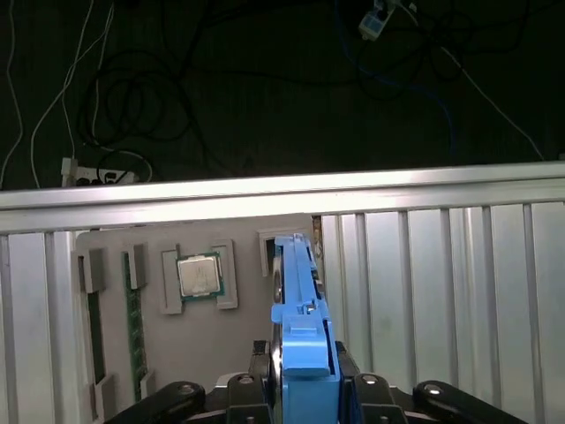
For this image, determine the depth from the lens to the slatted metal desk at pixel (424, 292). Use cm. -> Approx. 32.2 cm
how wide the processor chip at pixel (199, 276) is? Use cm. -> Approx. 3.5 cm
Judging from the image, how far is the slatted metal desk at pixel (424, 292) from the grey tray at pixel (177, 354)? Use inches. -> Approx. 9.0 in
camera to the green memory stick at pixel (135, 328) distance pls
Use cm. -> Approx. 29.5 cm
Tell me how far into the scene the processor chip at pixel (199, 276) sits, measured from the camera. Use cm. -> Approx. 29.8 cm
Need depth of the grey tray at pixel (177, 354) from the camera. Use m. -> Approx. 0.303 m
